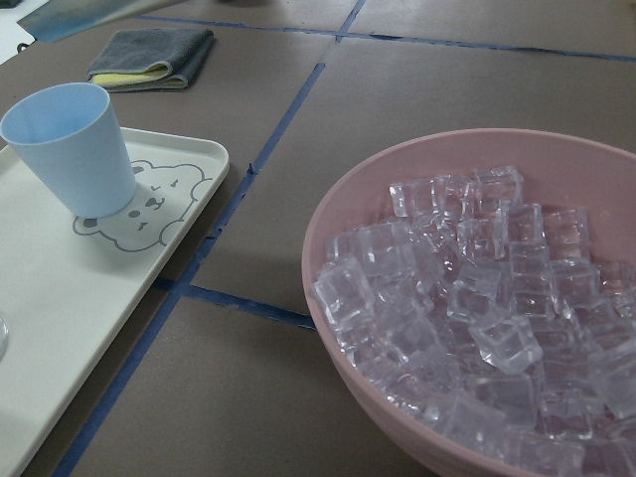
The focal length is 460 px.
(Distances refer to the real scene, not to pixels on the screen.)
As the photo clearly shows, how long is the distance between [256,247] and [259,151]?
0.117 m

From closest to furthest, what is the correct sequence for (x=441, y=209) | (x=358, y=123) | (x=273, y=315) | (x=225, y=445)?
(x=225, y=445), (x=441, y=209), (x=273, y=315), (x=358, y=123)

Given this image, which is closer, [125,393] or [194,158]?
[125,393]

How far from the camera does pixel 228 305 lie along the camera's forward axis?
0.313 metres

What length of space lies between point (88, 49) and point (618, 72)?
0.617 meters

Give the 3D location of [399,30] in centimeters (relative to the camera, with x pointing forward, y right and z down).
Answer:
(56.2, 9.9, -25.6)

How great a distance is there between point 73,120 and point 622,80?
1.662 ft

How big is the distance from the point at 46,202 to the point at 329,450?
1.035ft

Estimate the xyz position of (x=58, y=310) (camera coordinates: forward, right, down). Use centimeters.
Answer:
(31.8, -18.0, 4.8)

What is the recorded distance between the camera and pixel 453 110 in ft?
1.453

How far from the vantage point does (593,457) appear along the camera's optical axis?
183 mm

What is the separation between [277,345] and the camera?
0.952 feet

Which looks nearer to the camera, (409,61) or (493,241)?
(493,241)

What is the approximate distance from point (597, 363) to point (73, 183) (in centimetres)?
35.3

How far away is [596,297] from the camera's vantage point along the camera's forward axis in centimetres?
24.3

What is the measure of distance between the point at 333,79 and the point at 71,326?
34.8 cm

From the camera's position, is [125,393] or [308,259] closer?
[308,259]

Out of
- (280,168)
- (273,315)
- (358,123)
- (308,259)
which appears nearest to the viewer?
(308,259)

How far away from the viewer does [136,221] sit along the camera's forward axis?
1.217 feet

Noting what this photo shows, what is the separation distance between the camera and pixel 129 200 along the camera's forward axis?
38.6 centimetres

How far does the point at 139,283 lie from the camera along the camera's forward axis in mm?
314

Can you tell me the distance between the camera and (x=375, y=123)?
43.9 cm

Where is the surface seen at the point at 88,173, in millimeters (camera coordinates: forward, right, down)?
(343, -170, -50)
